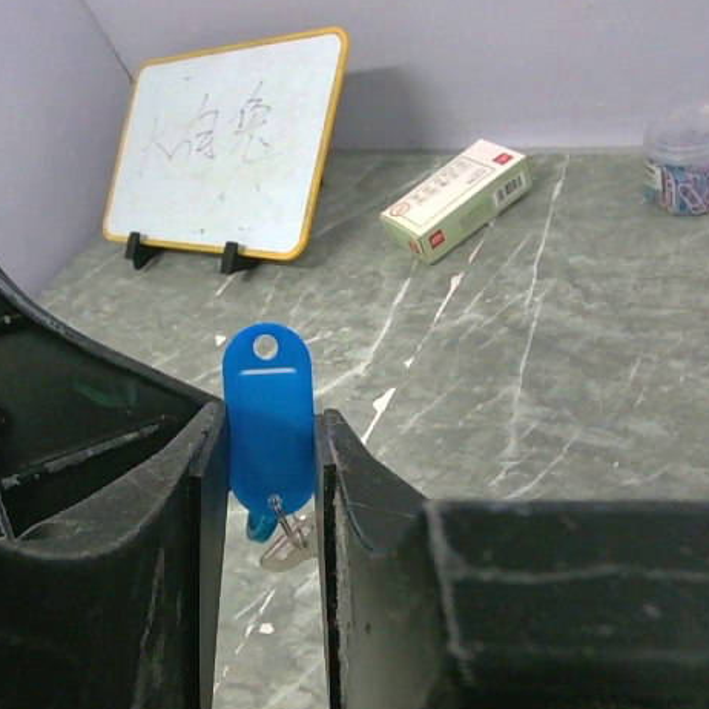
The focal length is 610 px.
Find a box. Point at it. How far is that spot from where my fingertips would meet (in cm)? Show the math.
Where the fingertips would meet: at (285, 415), depth: about 14.9 cm
Box: at (487, 178), depth: about 47.7 cm
Forward = object depth - fingertip depth = 47.7 - 14.9 = 32.8 cm
Right of the fingertips: about 15.3 cm
Down from the fingertips: about -15.0 cm
Straight-line distance = sqrt(forward^2 + right^2 + down^2) = sqrt(32.8^2 + 15.3^2 + (-15.0)^2) = 39.2 cm
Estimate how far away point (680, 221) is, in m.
0.421
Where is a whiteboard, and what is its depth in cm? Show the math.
Position in the image: (227, 129)
Edge pixels: (203, 250), (244, 45)
Size in pixels = sqrt((244 - 203)^2 + (250 - 45)^2) = 209 px
Physical size: about 20.9 cm
Distance from the camera = focal length * physical size / size in pixels = 610 * 20.9 / 209 = 61.0 cm
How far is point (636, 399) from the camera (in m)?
0.347
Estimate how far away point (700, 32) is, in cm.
42.4
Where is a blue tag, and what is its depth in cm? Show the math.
Position in the image: (267, 385)
Edge pixels: (263, 324), (276, 497)
Size in pixels = sqrt((276 - 263)^2 + (497 - 324)^2) = 173 px
Physical size: about 4.3 cm
Distance from the camera = focal length * physical size / size in pixels = 610 * 4.3 / 173 = 15.2 cm
